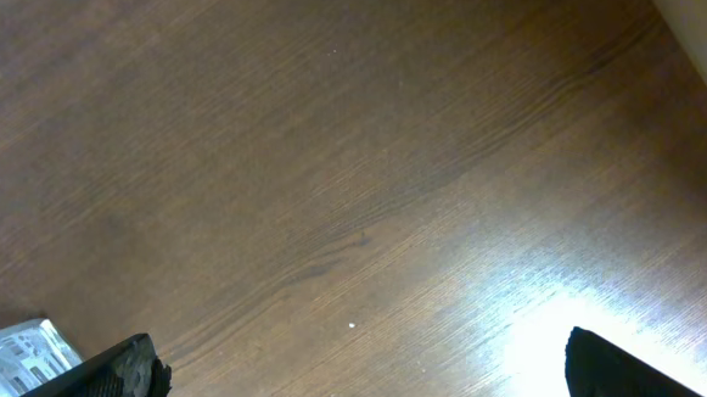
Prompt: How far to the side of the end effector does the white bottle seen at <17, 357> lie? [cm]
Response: 27.7cm to the left

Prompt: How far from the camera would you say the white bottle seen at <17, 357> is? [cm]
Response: ~32.8cm

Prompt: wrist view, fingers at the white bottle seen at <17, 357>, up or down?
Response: Down

